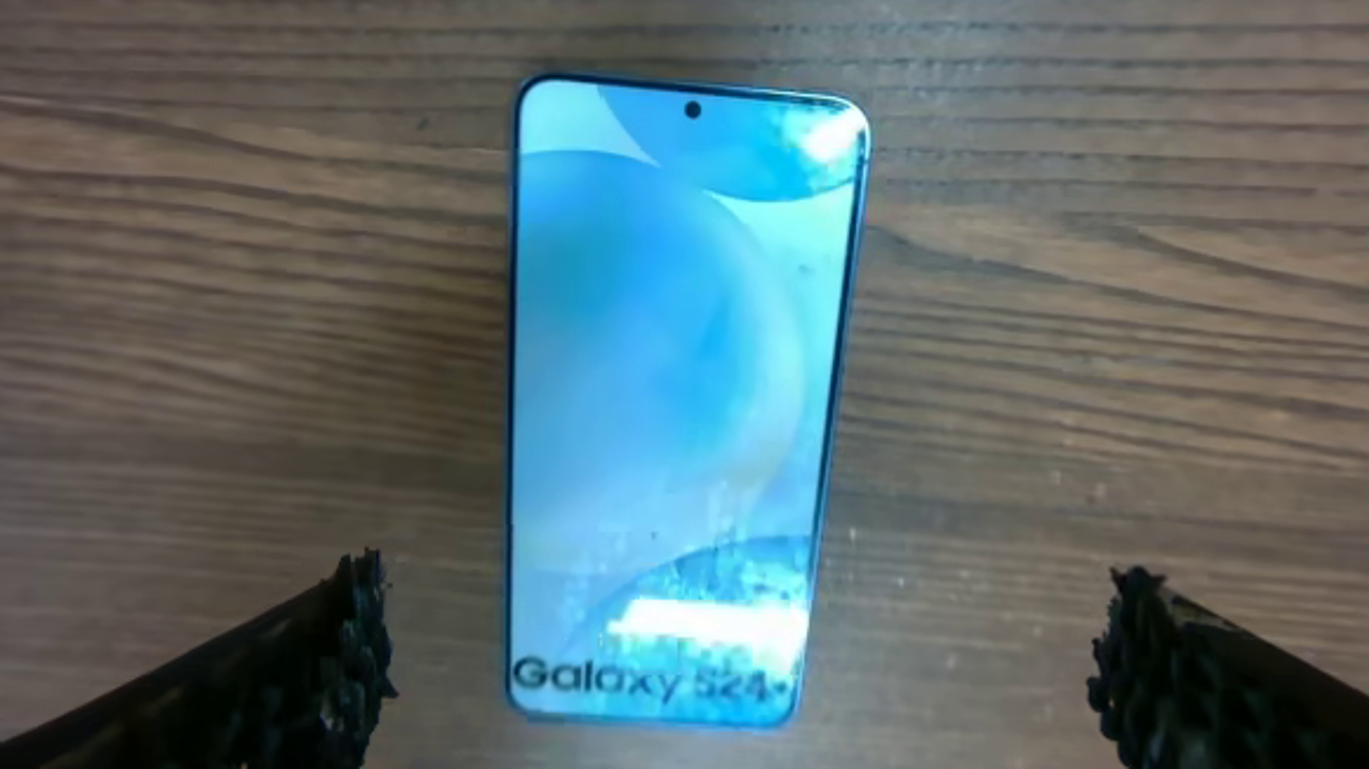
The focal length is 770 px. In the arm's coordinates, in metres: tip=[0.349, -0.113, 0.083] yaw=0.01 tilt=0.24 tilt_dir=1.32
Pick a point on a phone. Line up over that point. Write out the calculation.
Phone: pixel (683, 370)
Going straight down, the gripper lands at: (728, 412)
Offset right in the picture ≈ -0.010 m
Offset up in the picture ≈ 0.010 m
Picture right, in the arm's axes = (cos(yaw), sin(yaw)) = (cos(0.01), sin(0.01)) = (1.000, 0.010)
Picture up, in the arm's axes = (-sin(yaw), cos(yaw)) = (-0.010, 1.000)
Move = offset right · picture right + offset up · picture up = -0.010 · (1.000, 0.010) + 0.010 · (-0.010, 1.000) = (-0.010, 0.010) m
Target = tip + move = (0.349, -0.113) + (-0.010, 0.010) = (0.339, -0.103) m
Length of the move = √((-0.010)² + 0.010²) = 0.014 m
Lined up before the move (within 0.02 m)? 0.014 < 0.02, so yes
